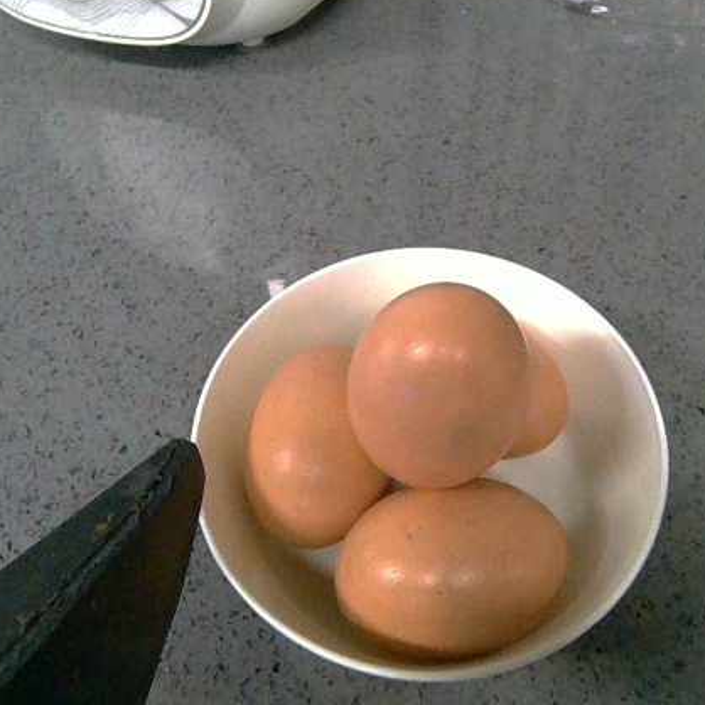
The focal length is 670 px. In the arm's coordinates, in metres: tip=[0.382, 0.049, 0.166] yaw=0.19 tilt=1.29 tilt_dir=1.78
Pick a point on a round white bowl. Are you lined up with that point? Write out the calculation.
Round white bowl: pixel (616, 403)
Where the gripper would land if lowered straight down: (449, 604)
Offset right in the picture ≈ 0.047 m
Offset up in the picture ≈ 0.053 m
Picture right, in the arm's axes = (cos(yaw), sin(yaw)) = (cos(0.19), sin(0.19)) = (0.982, 0.189)
Picture up, in the arm's axes = (-sin(yaw), cos(yaw)) = (-0.189, 0.982)
Move = offset right · picture right + offset up · picture up = 0.047 · (0.982, 0.189) + 0.053 · (-0.189, 0.982) = (0.036, 0.061) m
New position = tip + move = (0.382, 0.049) + (0.036, 0.061) = (0.418, 0.110) m
Length of the move = √(0.036² + 0.061²) = 0.071 m
Lined up (within 0.02 m)? 0.071 ≥ 0.02, so no
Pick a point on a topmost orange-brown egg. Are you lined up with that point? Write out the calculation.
Topmost orange-brown egg: pixel (437, 382)
Where the gripper would land if lowered straight down: (449, 604)
Offset right in the picture ≈ -0.002 m
Offset up in the picture ≈ 0.032 m
Picture right, in the arm's axes = (cos(yaw), sin(yaw)) = (cos(0.19), sin(0.19)) = (0.982, 0.189)
Picture up, in the arm's axes = (-sin(yaw), cos(yaw)) = (-0.189, 0.982)
Move = offset right · picture right + offset up · picture up = -0.002 · (0.982, 0.189) + 0.032 · (-0.189, 0.982) = (-0.008, 0.031) m
New position = tip + move = (0.382, 0.049) + (-0.008, 0.031) = (0.374, 0.080) m
Length of the move = √((-0.008)² + 0.031²) = 0.032 m
Lined up (within 0.02 m)? 0.032 ≥ 0.02, so no
